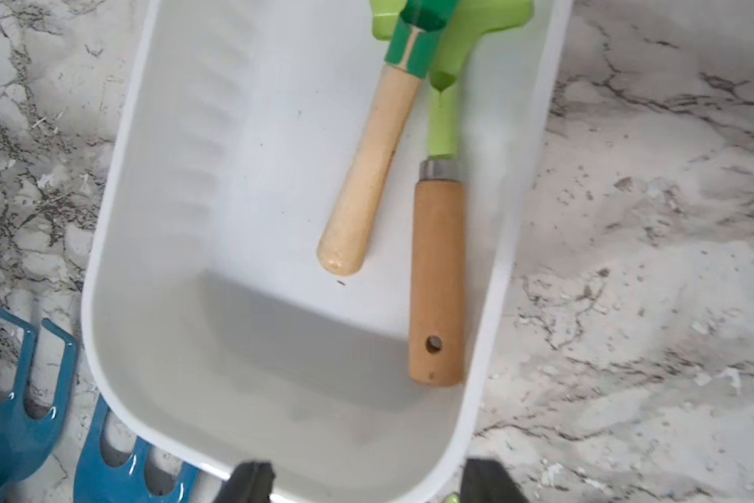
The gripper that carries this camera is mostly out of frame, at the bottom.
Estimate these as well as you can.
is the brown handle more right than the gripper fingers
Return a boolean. True
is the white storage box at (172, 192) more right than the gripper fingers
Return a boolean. False
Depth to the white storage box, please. Along the camera's viewing axis, the white storage box is 9.7 inches out.
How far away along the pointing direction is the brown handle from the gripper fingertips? Ignoring sideways offset, the brown handle is ahead of the fingertips along the gripper's axis by 4.5 inches.
